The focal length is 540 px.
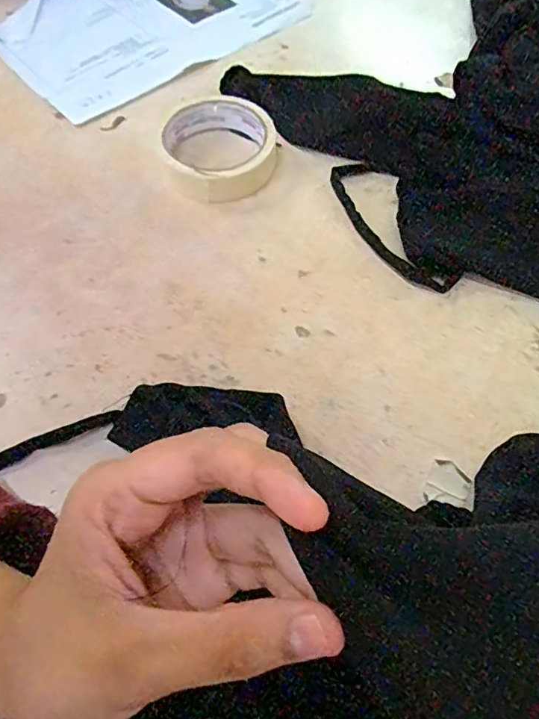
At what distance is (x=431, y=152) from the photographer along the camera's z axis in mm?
423

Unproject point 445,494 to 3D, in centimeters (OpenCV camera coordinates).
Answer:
(9.9, 7.6, 30.4)

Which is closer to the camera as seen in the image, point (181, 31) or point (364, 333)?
point (364, 333)

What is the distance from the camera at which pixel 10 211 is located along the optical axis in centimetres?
41.4

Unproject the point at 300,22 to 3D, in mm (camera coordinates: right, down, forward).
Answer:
(31, -341, 542)

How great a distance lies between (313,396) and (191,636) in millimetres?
209

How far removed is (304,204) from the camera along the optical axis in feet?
1.37

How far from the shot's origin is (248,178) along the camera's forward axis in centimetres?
42.1

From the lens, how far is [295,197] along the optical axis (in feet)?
1.38

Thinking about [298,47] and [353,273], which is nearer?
[353,273]

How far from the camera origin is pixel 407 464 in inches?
12.29

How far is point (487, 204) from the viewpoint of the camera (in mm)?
397

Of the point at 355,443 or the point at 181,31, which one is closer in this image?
the point at 355,443

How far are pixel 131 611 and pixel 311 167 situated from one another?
36.5 centimetres

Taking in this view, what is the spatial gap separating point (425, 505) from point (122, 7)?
1.786 feet

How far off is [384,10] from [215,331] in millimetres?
417

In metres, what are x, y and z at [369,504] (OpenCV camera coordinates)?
(0.057, 0.083, 0.307)

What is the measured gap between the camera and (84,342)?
35.3cm

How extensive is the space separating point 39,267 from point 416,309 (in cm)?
27.0

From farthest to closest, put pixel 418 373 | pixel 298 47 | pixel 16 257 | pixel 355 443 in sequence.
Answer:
pixel 298 47, pixel 16 257, pixel 418 373, pixel 355 443

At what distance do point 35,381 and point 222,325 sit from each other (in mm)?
123

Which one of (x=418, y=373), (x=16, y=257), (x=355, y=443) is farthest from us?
(x=16, y=257)

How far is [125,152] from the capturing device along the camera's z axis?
443mm
